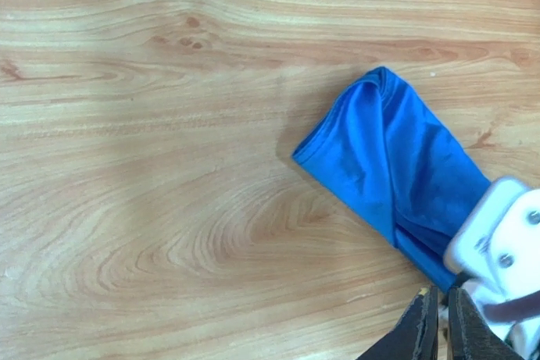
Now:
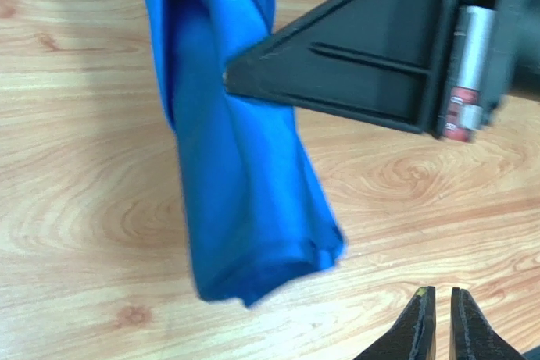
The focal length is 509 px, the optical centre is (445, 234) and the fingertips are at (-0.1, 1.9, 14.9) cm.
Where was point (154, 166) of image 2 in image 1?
[134, 210]
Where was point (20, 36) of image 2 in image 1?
out of view
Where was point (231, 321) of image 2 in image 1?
out of view
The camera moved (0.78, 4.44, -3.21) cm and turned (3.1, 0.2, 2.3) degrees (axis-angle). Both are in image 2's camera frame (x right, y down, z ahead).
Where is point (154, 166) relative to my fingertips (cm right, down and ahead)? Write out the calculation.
Same point in image 1: (134, 210)
Lens distortion: small
Without the rotation = (134, 210) rotated by (-3.1, -0.2, -2.3) degrees = (132, 250)
Shift in y = 250 − 166 = 84 px
Pixels from centre = 250 − 234 = 16 px
Depth = (focal length × move down − pixels from centre × move ahead) ÷ shift = (509 × 4.44 − 16 × (-3.21)) ÷ 84 = (2259.96 − (-51.36)) ÷ 84 = 2311.32 ÷ 84 = 27.5 cm
Right of the camera ≈ -15.9 cm
Down from the camera ≈ -3.7 cm
From the fingertips = (right, down, depth) − fingertips = (-15.9, -3.7, 27.5) − (-0.1, 1.9, 14.9) = (-15.8, -5.6, 12.6) cm
Would closing now pinch that exact spot? no
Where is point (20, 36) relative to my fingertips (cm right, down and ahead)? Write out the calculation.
Same point in image 1: out of view, so can't triangulate
Estimated depth ≈ 24.0 cm
Right of the camera ≈ -20.3 cm
Down from the camera ≈ -9.5 cm
From the fingertips = (right, down, depth) − fingertips = (-20.3, -9.5, 24.0) − (-0.1, 1.9, 14.9) = (-20.2, -11.4, 9.1) cm
Would closing now pinch that exact spot? no
